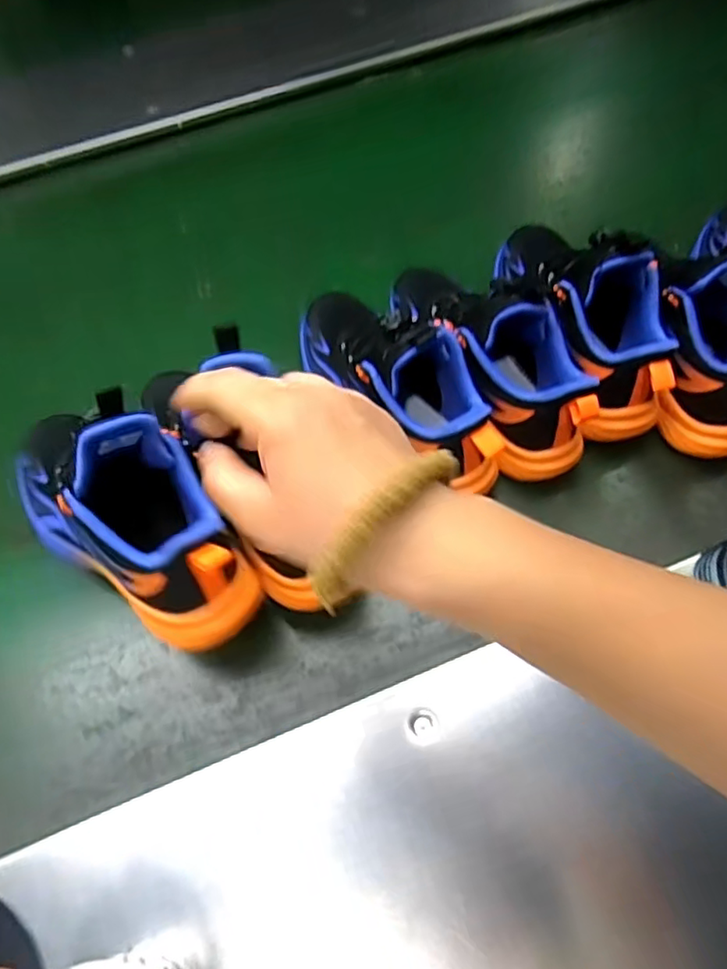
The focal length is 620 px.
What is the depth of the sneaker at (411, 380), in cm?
52.9
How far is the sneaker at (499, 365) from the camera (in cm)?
54.3
